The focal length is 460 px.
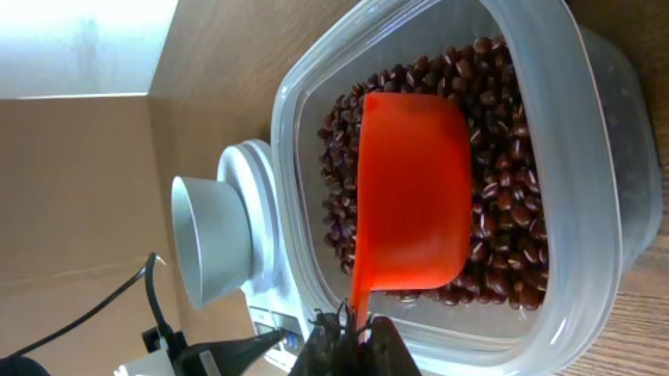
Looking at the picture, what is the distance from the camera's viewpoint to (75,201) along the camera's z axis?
1100 mm

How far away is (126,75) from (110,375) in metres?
0.693

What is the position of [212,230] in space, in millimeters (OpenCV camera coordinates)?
(-99, 35, 381)

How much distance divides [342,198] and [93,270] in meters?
1.070

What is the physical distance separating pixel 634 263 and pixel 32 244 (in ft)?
3.913

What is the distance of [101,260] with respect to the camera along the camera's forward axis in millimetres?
1113

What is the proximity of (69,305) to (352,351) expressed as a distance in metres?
1.183

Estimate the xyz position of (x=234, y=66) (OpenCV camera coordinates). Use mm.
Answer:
(-113, -139, 524)

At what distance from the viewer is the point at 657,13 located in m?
0.133

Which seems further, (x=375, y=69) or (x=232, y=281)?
(x=232, y=281)

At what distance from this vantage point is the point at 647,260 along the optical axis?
147mm

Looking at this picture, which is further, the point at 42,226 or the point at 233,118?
the point at 42,226

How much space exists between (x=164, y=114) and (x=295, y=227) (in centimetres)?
86.4

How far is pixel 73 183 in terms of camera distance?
3.617 feet

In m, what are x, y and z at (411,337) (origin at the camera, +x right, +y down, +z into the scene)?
(0.026, 0.050, 0.152)

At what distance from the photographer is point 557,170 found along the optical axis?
0.089m

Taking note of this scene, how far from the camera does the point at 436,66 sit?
0.161 metres

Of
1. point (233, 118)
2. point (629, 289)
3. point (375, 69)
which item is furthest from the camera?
point (233, 118)

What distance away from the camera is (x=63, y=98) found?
3.646 feet

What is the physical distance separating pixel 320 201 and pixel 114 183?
105.7 cm

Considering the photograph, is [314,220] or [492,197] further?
[314,220]

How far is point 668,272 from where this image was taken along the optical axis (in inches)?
5.56

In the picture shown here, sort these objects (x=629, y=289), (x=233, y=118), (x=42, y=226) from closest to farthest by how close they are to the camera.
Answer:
(x=629, y=289), (x=233, y=118), (x=42, y=226)
